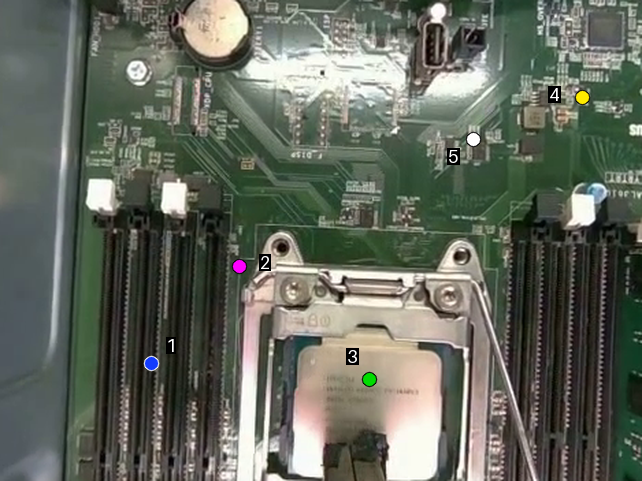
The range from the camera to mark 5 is 17 centimeters.
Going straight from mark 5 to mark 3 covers 8 centimeters.
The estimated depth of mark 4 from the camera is 17 centimeters.
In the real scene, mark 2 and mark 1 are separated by 4 centimeters, point to point.
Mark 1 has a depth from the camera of 16 centimeters.
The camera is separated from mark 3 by 16 centimeters.
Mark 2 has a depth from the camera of 17 centimeters.
